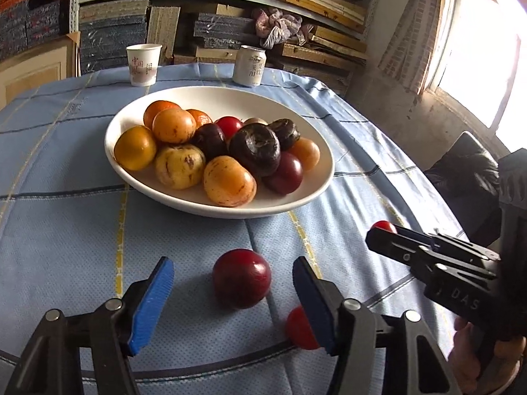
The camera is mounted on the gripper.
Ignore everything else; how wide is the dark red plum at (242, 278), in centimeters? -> Roughly 3.6 cm
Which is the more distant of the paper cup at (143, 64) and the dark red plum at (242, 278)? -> The paper cup
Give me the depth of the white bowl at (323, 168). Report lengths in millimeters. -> Roughly 223 mm
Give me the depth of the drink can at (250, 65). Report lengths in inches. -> Roughly 15.8 in
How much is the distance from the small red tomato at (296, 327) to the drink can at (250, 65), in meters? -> Roughly 0.462 m
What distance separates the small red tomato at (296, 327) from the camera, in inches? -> Roughly 4.7 in
